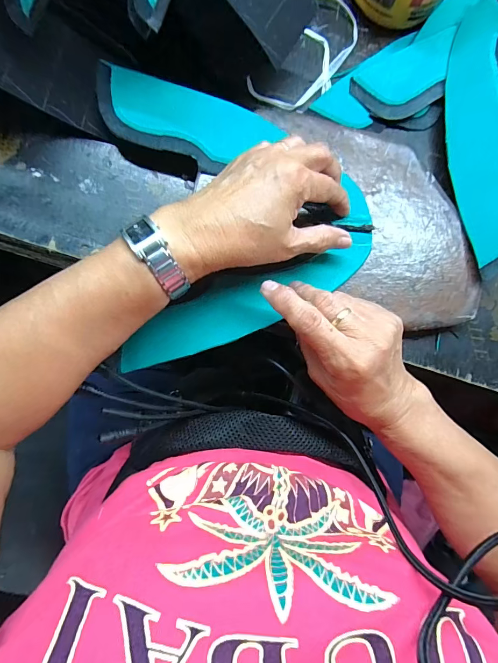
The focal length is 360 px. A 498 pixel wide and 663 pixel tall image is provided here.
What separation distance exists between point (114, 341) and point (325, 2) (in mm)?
382

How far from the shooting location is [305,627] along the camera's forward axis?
172 mm

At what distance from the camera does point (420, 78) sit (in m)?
0.349

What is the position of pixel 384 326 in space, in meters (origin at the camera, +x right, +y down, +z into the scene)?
(0.096, -0.003, 0.256)

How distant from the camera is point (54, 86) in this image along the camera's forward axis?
0.947 feet

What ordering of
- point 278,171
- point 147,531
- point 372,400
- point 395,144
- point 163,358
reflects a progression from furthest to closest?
point 395,144 > point 163,358 > point 372,400 > point 278,171 > point 147,531

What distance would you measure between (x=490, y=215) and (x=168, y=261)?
0.289m

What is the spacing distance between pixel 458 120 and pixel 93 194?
34.1 cm

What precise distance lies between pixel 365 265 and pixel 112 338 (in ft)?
0.723

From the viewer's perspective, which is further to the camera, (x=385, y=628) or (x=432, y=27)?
(x=432, y=27)

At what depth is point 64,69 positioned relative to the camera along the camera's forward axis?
28.9cm

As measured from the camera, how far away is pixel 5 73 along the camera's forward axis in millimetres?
269

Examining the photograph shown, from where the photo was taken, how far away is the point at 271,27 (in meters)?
0.275

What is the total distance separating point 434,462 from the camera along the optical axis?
0.280 meters

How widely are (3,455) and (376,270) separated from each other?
31.9 centimetres

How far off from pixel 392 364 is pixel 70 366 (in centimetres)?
22.3

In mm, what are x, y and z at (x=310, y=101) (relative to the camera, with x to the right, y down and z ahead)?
(59, -219, 342)

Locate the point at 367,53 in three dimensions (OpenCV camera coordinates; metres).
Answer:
(0.117, -0.275, 0.355)

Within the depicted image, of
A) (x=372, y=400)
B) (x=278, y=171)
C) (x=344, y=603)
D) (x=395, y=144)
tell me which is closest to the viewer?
(x=344, y=603)

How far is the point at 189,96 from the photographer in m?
0.315

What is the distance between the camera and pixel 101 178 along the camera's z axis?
1.034 ft

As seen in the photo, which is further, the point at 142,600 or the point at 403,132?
the point at 403,132

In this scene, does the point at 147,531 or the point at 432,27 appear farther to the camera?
the point at 432,27
